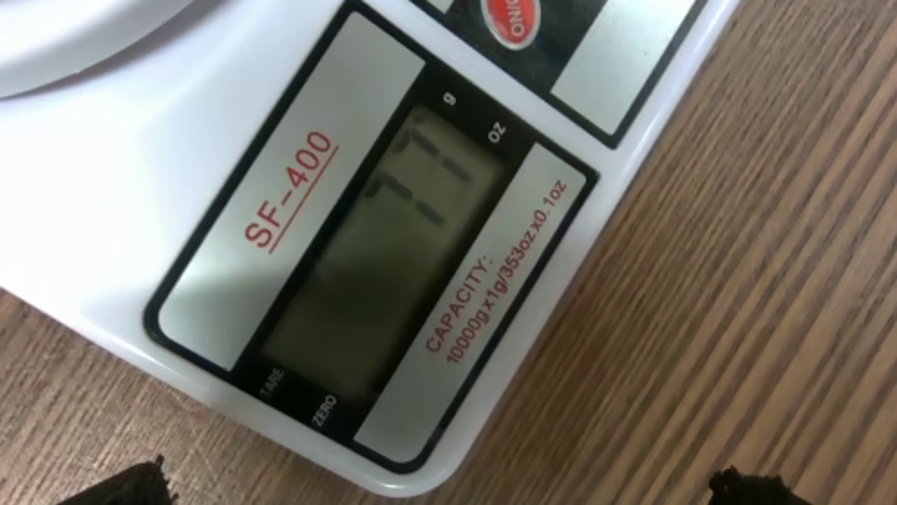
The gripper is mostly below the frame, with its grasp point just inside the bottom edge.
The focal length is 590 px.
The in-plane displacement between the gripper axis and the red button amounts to 10 millimeters right and 73 millimeters up.
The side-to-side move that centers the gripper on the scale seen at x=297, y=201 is 27 millimeters left.
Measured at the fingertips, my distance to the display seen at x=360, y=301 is 37 millimeters.
